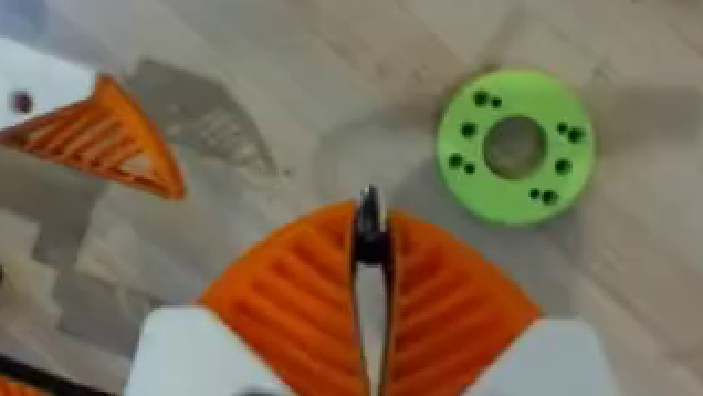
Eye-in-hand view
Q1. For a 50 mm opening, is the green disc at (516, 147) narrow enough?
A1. nope

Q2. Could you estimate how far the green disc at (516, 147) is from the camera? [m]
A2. 0.476

